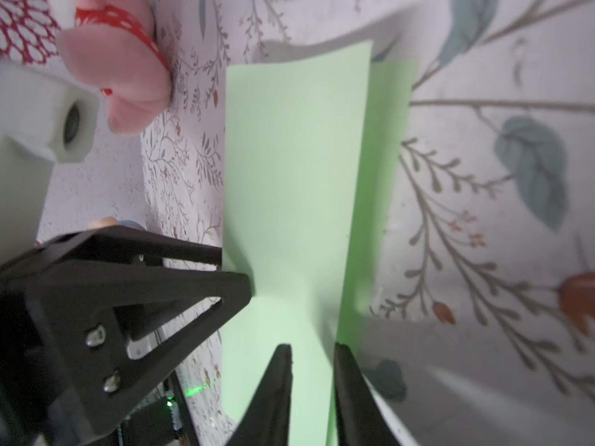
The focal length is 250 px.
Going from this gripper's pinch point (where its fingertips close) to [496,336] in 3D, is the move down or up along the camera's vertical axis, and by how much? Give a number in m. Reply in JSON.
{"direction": "up", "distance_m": 0.022}

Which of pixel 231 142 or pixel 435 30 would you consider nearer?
pixel 435 30

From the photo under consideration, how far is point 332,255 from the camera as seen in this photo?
9.5cm

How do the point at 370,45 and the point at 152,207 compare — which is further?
the point at 152,207

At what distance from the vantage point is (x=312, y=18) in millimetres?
94

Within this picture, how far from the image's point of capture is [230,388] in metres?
0.176

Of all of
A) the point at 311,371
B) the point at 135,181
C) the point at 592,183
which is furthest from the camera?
the point at 135,181

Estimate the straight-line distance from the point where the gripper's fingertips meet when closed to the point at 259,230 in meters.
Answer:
0.059

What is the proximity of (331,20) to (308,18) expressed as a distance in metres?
0.015

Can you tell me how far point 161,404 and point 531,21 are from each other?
51.9 cm

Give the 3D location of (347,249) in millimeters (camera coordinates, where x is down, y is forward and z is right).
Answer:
(9, 90, 18)

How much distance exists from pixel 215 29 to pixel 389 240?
0.564 ft

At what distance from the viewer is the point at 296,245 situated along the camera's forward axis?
4.25 inches

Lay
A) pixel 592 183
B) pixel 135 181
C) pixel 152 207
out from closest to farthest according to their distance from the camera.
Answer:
pixel 592 183
pixel 152 207
pixel 135 181

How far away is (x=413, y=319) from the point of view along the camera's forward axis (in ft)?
0.249

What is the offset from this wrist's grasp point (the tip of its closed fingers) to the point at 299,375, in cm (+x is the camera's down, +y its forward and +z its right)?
(1.9, 2.4, -0.4)

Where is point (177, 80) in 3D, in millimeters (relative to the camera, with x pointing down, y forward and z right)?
(-129, 245, -115)

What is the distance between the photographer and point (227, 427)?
24.9cm

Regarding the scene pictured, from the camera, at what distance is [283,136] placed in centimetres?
10.4

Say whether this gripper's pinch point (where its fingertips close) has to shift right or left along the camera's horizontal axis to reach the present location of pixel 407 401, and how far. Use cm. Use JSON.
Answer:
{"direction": "right", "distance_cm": 3.1}

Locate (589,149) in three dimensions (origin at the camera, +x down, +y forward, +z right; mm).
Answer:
(-13, 42, 54)

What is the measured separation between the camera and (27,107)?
0.325 ft

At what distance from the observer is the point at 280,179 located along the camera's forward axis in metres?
0.110

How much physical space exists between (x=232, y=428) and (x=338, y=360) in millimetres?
214

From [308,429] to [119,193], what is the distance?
22.97 inches

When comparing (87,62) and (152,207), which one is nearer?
(87,62)

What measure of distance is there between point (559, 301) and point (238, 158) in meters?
0.124
